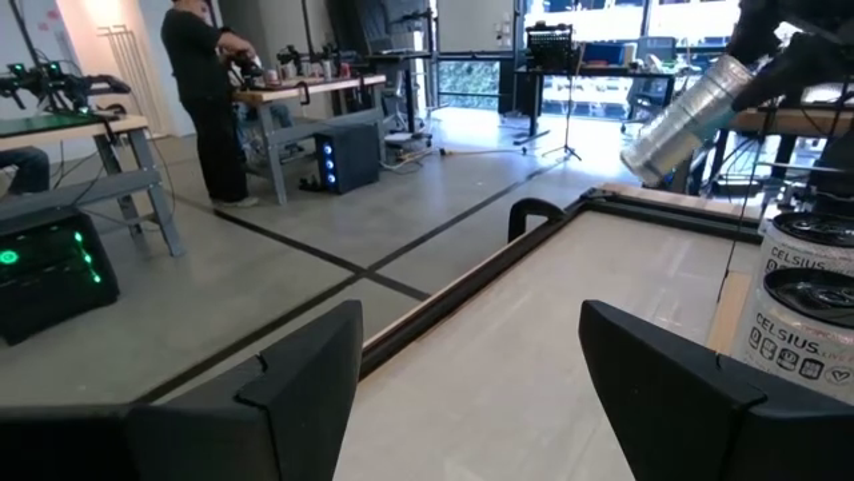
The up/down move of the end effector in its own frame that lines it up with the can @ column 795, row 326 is 5.0cm down.
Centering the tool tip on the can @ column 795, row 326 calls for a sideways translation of 16.1cm right.
